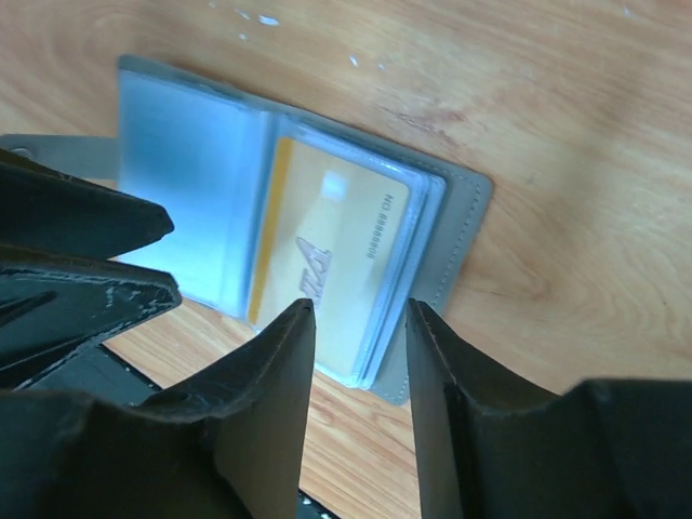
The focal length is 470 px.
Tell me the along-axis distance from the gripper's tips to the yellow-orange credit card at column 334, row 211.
39 mm
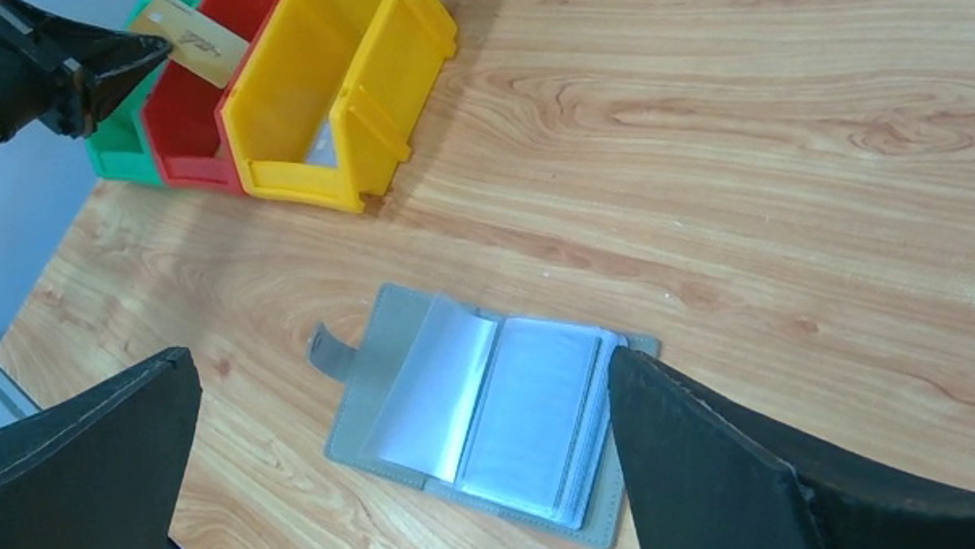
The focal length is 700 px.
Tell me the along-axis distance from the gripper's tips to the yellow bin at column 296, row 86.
377 mm
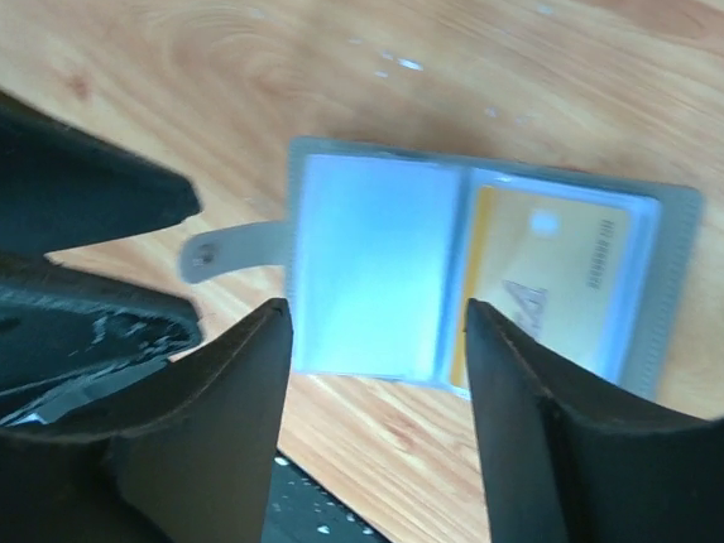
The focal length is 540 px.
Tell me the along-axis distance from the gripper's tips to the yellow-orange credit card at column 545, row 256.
43 mm
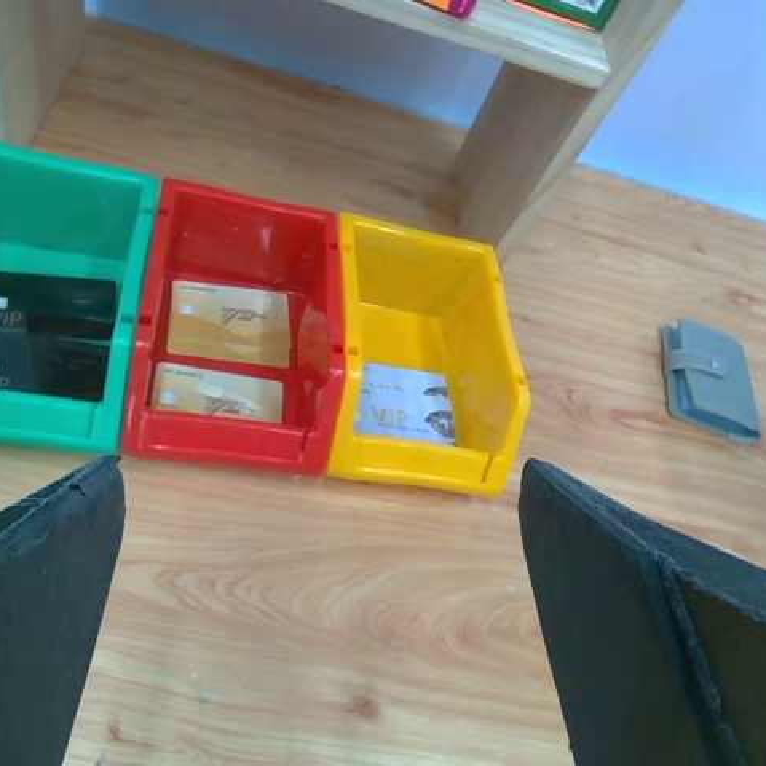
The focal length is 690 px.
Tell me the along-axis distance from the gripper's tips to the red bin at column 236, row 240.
306 mm
